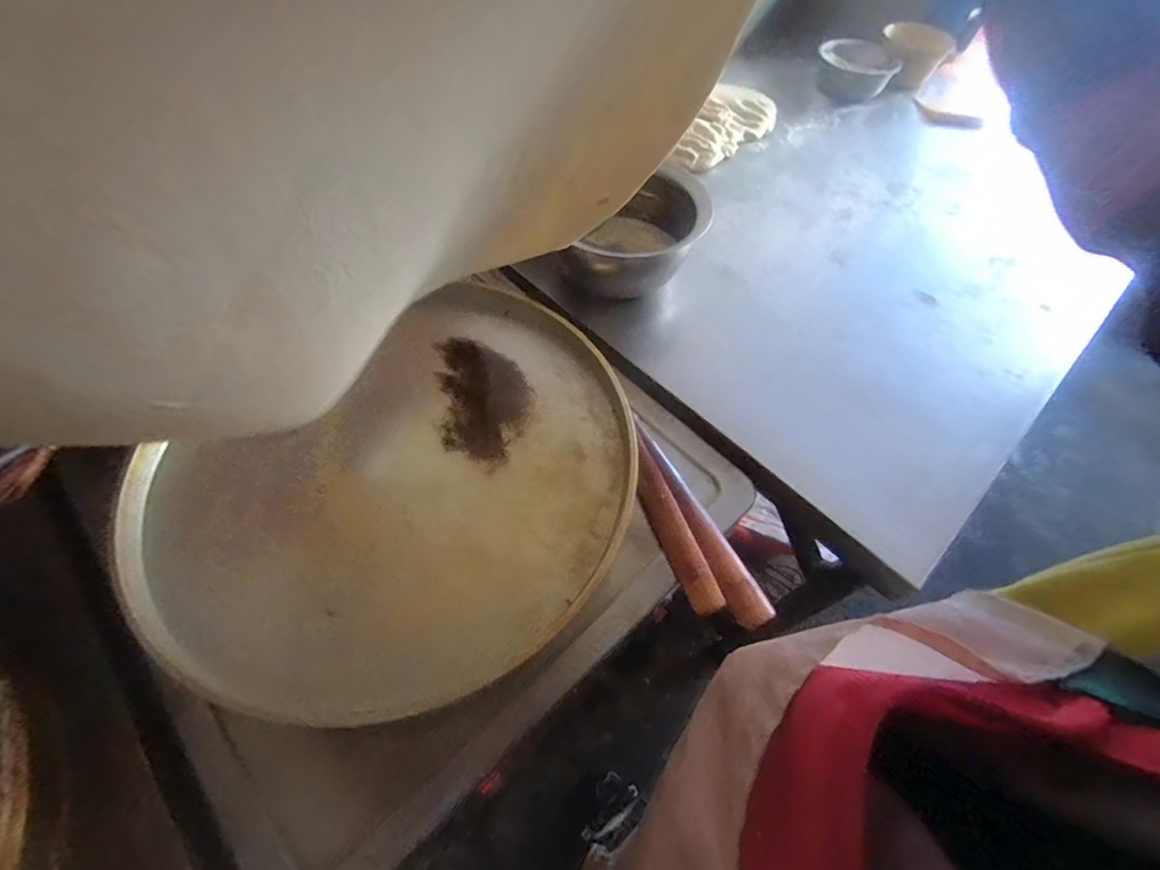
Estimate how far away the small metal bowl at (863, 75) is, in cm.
123.9
